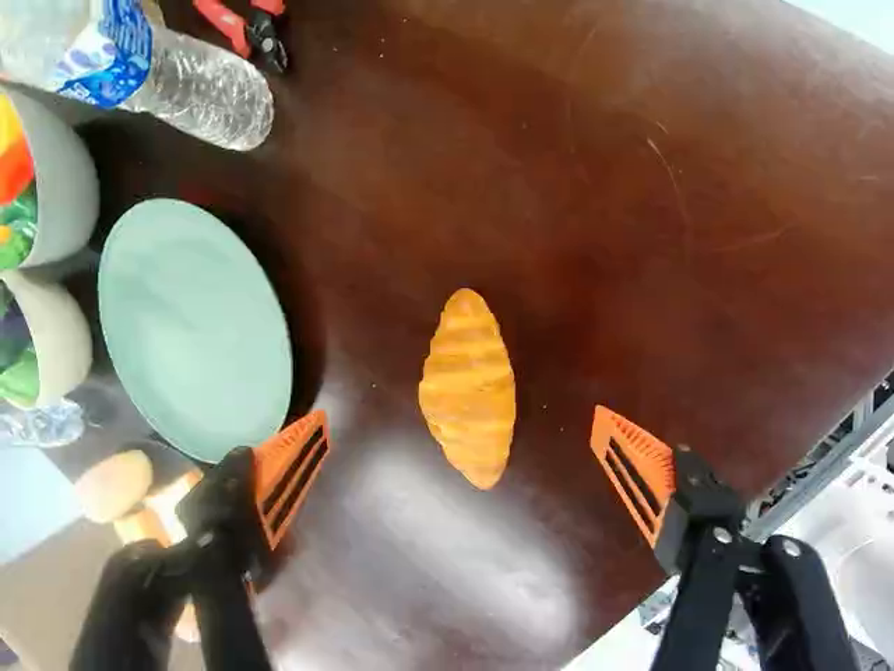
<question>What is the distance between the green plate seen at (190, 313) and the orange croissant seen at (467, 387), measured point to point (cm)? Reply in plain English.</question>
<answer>The straight-line distance between the green plate seen at (190, 313) and the orange croissant seen at (467, 387) is 28.9 cm.</answer>
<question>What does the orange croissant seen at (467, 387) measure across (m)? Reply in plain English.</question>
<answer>The orange croissant seen at (467, 387) measures 0.062 m across.</answer>
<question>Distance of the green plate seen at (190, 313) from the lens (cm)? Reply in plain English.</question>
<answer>The depth of the green plate seen at (190, 313) is 31.5 cm.</answer>
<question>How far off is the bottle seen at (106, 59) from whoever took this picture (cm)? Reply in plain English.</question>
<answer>The z-distance from the camera to the bottle seen at (106, 59) is 15.1 cm.</answer>
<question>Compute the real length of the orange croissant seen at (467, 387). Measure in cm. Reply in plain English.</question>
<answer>Taking its longest dimension, the orange croissant seen at (467, 387) measures about 13.0 cm.</answer>
